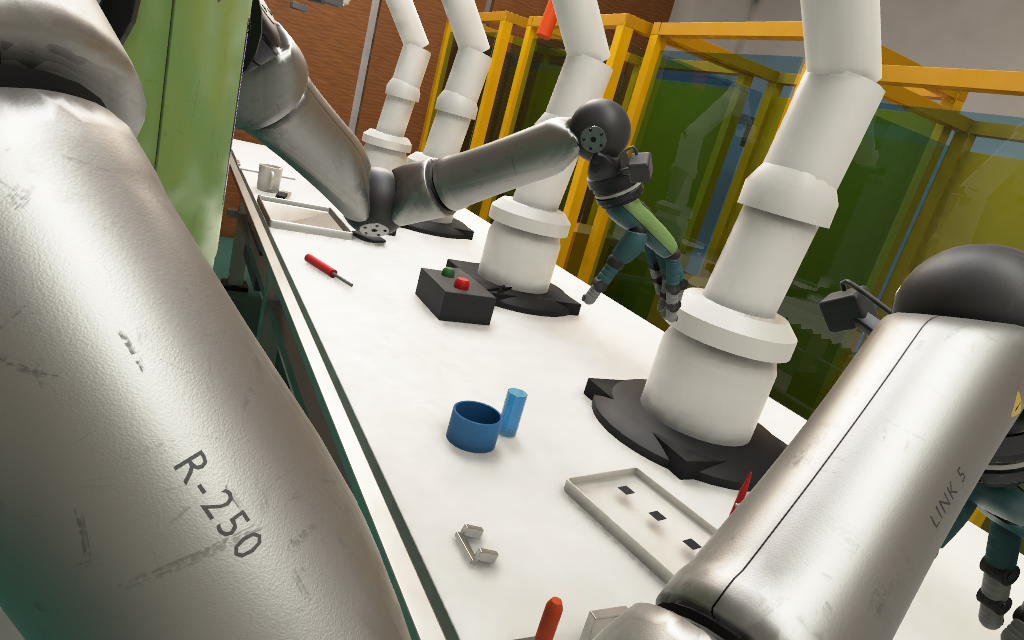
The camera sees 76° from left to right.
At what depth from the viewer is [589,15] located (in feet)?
5.360

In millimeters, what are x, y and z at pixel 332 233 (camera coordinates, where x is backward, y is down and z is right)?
(-1949, -257, -534)

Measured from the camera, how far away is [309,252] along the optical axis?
173.4 centimetres

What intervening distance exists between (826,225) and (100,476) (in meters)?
1.134

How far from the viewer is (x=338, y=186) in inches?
31.38

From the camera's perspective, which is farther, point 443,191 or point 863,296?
point 443,191

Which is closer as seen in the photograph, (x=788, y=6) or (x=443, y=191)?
(x=443, y=191)

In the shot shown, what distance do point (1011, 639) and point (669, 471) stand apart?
0.636 meters

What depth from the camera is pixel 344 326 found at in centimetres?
129.0

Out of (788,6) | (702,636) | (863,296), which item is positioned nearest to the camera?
(702,636)

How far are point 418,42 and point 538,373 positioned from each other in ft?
7.015

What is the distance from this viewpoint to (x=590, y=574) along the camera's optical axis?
2.469ft

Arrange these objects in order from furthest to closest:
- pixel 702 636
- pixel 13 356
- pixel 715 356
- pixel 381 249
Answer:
pixel 381 249 > pixel 715 356 > pixel 702 636 > pixel 13 356

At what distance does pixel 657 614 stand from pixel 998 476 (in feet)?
0.765

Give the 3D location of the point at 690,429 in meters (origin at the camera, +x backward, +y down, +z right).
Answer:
(-1.129, 0.189, 0.308)

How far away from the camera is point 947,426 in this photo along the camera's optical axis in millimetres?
255

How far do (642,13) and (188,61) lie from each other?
5464mm

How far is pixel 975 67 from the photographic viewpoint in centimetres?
405.2

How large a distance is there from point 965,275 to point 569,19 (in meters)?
1.523

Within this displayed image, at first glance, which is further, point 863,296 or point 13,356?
point 863,296

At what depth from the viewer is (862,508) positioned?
0.768ft

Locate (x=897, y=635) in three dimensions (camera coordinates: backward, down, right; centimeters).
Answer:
(-79.9, 38.5, 47.0)

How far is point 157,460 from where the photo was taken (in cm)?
14.3
